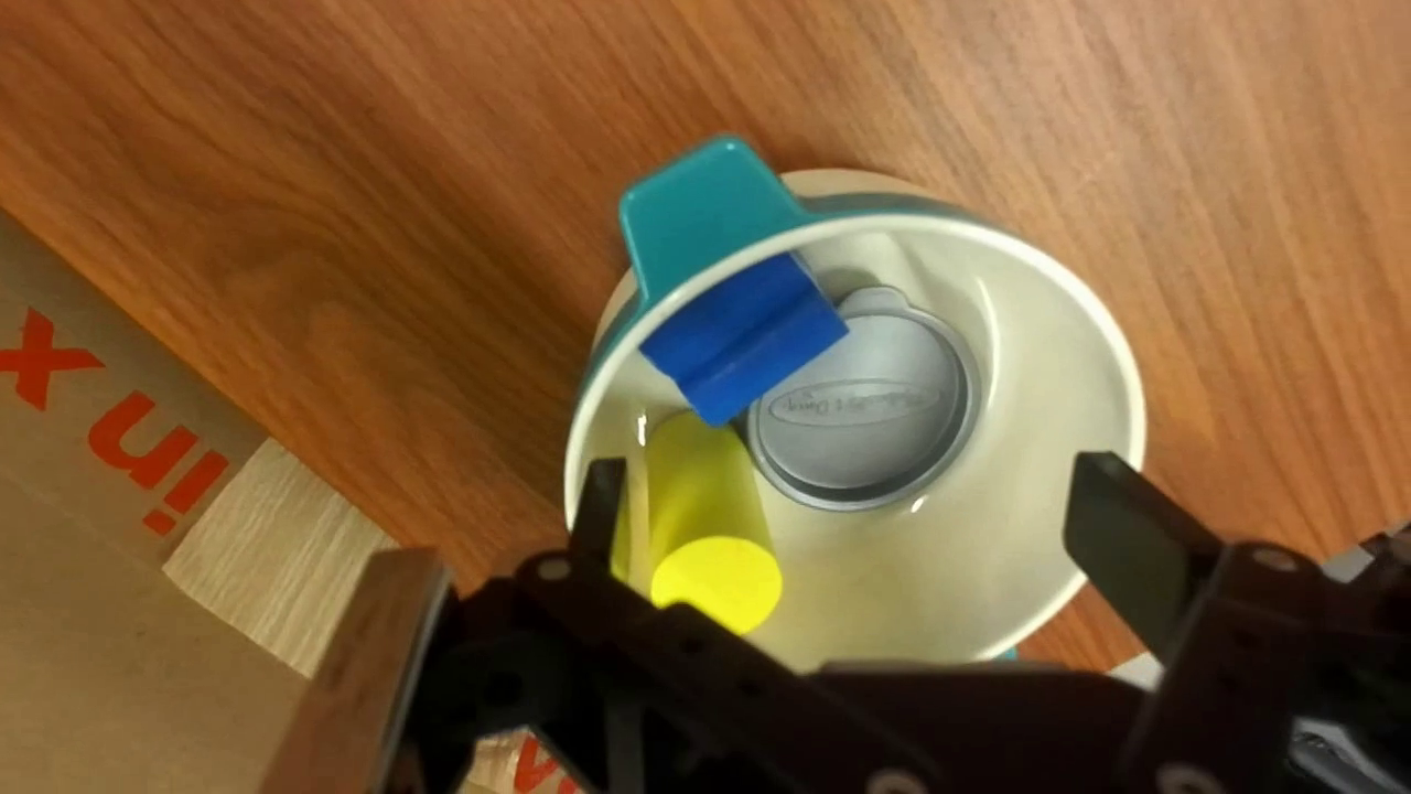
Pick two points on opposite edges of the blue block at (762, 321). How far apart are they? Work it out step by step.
Actual size ≈ 3.8 cm
Edge pixels: (677, 385), (814, 283)
Size in pixels = √((814 - 677)² + (385 - 283)²) = 171 px
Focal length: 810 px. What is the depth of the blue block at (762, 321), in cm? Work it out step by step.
Distance from the camera = focal length · actual size / size in pixels = 810 · 3.8 / 171 = 18.0 cm
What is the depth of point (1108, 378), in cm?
17.5
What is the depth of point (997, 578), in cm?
20.0
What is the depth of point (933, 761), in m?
0.07
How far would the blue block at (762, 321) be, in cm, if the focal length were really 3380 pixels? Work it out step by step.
Distance from the camera = focal length · actual size / size in pixels = 3380 · 3.8 / 171 = 75.1 cm
